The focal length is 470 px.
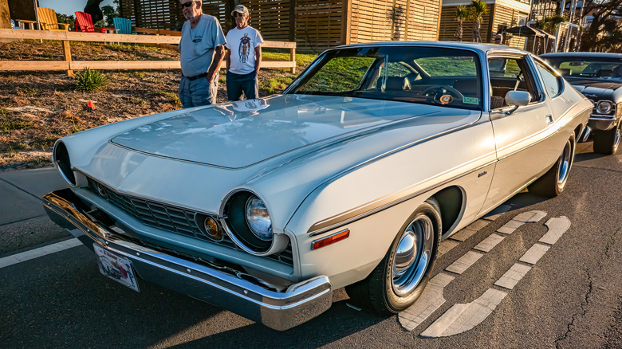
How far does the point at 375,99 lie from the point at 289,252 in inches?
71.8

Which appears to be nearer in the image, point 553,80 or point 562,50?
point 553,80

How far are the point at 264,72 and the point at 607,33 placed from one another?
1779 inches

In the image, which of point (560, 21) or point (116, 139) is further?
point (560, 21)

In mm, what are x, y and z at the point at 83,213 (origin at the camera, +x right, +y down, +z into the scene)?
(-1153, 196, 2404)

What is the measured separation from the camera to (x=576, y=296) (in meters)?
2.67

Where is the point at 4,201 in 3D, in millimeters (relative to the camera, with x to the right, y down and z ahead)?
(-2483, 216, 3844)

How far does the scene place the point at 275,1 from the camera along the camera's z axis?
64.2 ft

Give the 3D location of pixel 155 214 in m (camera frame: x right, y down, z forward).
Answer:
(-0.71, 0.19, 2.19)

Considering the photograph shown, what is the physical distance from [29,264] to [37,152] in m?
2.71

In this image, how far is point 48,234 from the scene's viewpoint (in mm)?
3402

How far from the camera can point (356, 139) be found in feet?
7.75

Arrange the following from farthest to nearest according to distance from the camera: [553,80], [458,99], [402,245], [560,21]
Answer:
[560,21], [553,80], [458,99], [402,245]

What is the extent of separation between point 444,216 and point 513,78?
2.15m

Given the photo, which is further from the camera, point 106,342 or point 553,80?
point 553,80

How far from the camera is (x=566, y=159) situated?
184 inches

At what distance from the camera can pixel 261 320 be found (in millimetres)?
1783

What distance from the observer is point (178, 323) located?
7.77 feet

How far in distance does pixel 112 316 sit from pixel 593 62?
7.79 m

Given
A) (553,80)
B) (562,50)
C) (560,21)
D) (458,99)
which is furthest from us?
(562,50)

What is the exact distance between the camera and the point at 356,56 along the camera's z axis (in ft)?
12.4

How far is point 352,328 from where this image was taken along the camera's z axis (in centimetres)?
233

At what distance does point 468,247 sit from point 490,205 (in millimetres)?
404
